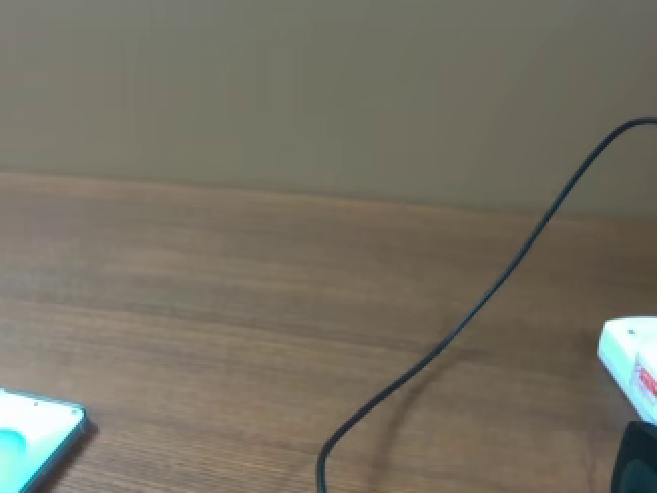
Compared with the jaws, the phone at pixel column 37, row 425 is off to the left.
Along the camera's viewing axis, the phone at pixel column 37, row 425 is 34.7 cm out.
